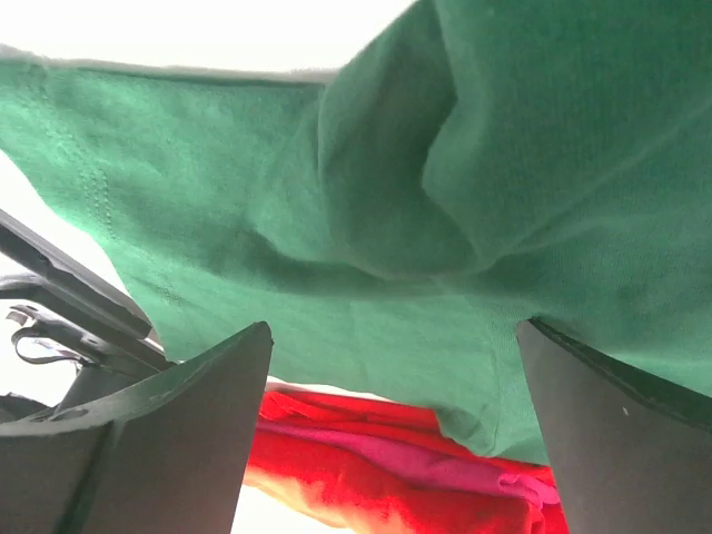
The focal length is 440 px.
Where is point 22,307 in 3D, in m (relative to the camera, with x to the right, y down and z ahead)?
(-0.174, 0.018, 0.224)

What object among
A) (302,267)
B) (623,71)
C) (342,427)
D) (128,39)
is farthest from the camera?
(342,427)

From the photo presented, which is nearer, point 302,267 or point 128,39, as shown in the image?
point 128,39

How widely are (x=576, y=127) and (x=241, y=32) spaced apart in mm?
60

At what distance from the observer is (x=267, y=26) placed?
76mm

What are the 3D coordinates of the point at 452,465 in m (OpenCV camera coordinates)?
(0.049, 0.100, 0.223)

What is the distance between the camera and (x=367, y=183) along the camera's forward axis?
0.291 feet

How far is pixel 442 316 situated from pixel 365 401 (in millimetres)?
105

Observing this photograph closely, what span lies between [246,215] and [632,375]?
9.6 cm

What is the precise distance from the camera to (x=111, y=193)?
113 millimetres

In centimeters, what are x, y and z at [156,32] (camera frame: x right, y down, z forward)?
(-3.8, -4.6, 8.2)

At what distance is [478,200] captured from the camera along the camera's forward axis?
0.08 m

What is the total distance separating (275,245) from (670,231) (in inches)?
3.63

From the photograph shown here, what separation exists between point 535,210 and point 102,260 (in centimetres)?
17.9

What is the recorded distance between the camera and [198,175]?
0.11 m

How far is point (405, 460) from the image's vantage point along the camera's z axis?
0.23 meters

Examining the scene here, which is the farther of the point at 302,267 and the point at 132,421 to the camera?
the point at 302,267

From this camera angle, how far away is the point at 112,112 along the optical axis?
0.314 ft

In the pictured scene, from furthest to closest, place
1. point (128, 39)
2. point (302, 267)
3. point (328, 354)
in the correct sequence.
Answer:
point (328, 354) → point (302, 267) → point (128, 39)

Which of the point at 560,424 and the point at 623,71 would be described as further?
the point at 560,424

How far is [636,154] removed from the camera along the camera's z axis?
0.229ft

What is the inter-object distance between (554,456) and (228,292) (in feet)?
0.37

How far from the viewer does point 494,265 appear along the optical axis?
10.7 cm
